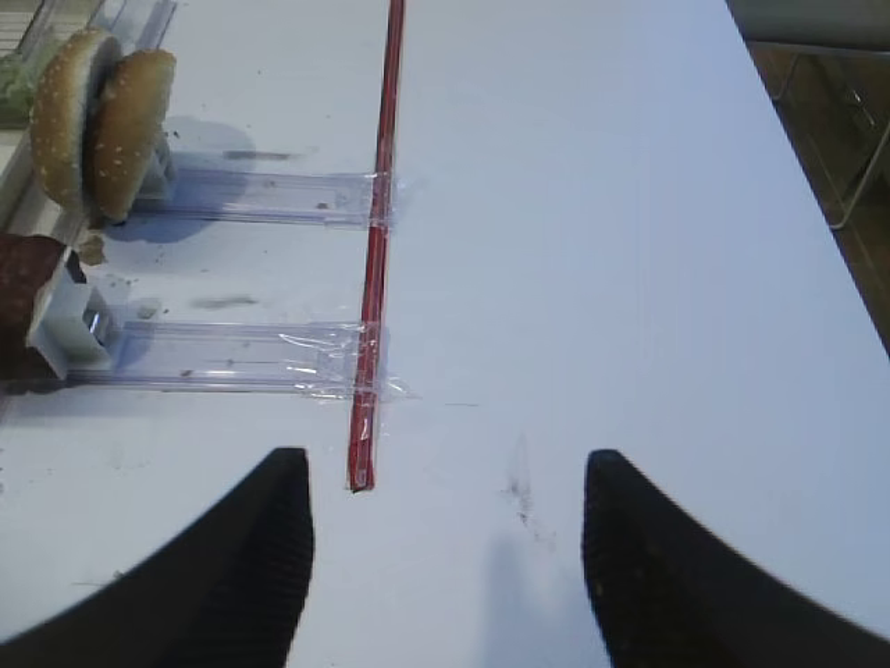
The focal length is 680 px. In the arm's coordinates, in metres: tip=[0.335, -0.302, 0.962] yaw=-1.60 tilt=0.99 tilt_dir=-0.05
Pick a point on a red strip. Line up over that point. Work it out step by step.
Red strip: pixel (374, 279)
Spot straight below the gripper: (428, 657)
Error right in the image ≈ -0.032 m
Error up in the image ≈ 0.181 m
Image right, in the arm's axes = (cos(yaw), sin(yaw)) = (cos(-1.60), sin(-1.60)) = (-0.029, -1.000)
Image up, in the arm's axes = (-sin(yaw), cos(yaw)) = (1.000, -0.029)
Move = error right · image right + error up · image up = -0.032 · (-0.029, -1.000) + 0.181 · (1.000, -0.029) = (0.182, 0.027) m
Goal = tip + move = (0.335, -0.302) + (0.182, 0.027) = (0.517, -0.275) m
Distance to move = √(0.182² + 0.027²) = 0.184 m
Lined up before moving (within 0.02 m)? 0.184 ≥ 0.02, so no
